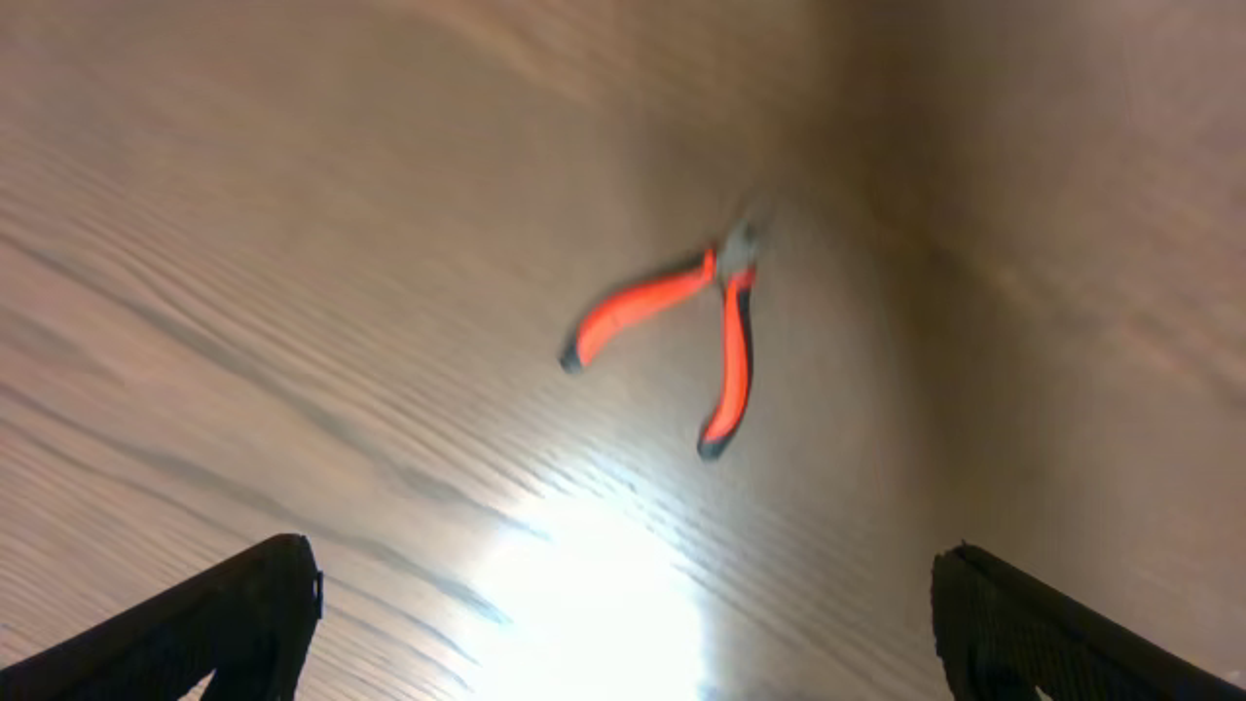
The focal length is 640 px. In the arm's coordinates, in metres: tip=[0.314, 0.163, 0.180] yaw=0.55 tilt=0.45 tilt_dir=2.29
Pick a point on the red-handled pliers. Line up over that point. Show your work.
Red-handled pliers: pixel (725, 263)
Spot straight below the gripper: (658, 420)
Offset right in the picture ≈ 0.028 m
Offset up in the picture ≈ 0.071 m
Picture right, in the arm's axes = (cos(yaw), sin(yaw)) = (cos(0.55), sin(0.55)) = (0.853, 0.523)
Picture up, in the arm's axes = (-sin(yaw), cos(yaw)) = (-0.523, 0.853)
Move = offset right × picture right + offset up × picture up = 0.028 × (0.853, 0.523) + 0.071 × (-0.523, 0.853) = (-0.013, 0.075) m
Target = tip + move = (0.314, 0.163) + (-0.013, 0.075) = (0.301, 0.238) m
Length of the move = √((-0.013)² + 0.075²) = 0.076 m
Lined up before the move (within 0.02 m)? 0.076 ≥ 0.02, so no
